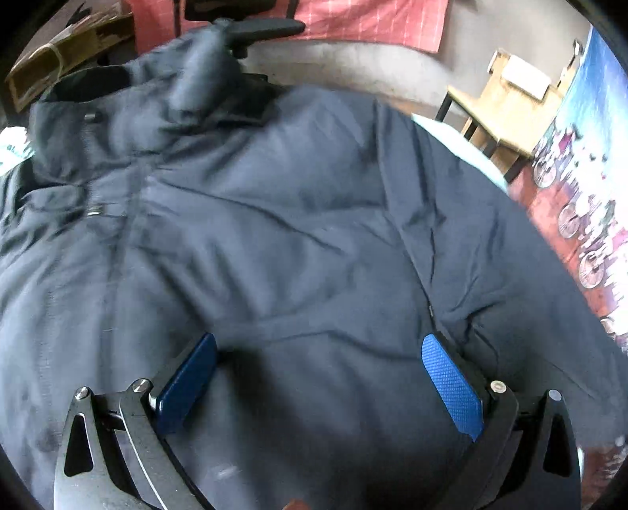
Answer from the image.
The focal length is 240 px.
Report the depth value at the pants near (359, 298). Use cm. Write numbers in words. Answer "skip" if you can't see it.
skip
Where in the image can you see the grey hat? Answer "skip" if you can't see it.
skip
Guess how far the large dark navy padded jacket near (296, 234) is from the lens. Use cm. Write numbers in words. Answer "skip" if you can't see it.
thirteen centimetres
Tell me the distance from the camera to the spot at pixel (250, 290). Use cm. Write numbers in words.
eleven centimetres
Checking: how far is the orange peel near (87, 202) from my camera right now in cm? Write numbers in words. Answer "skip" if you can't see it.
skip
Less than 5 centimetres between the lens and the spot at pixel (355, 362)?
no
